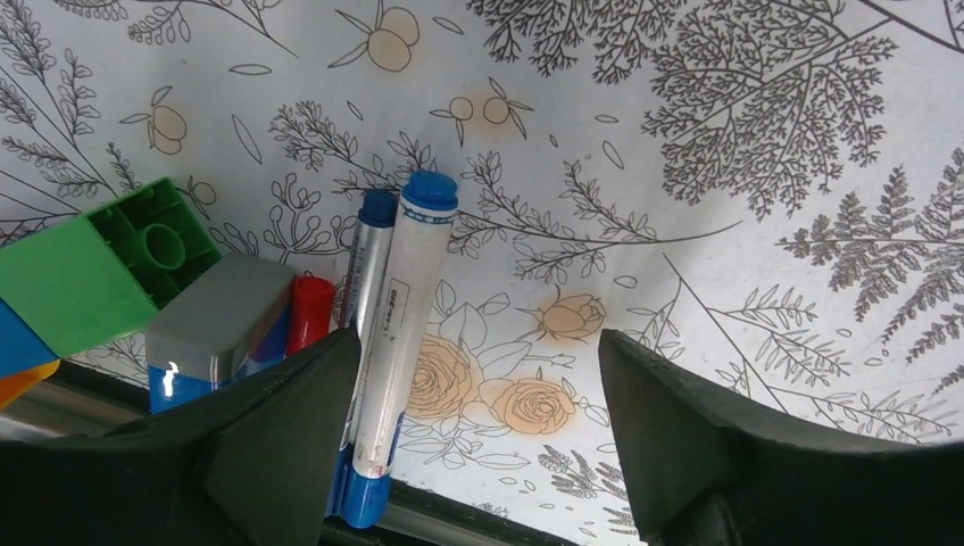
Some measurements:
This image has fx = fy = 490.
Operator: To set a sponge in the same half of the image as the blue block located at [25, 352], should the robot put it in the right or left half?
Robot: left
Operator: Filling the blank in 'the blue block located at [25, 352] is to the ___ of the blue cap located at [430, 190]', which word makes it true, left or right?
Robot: left
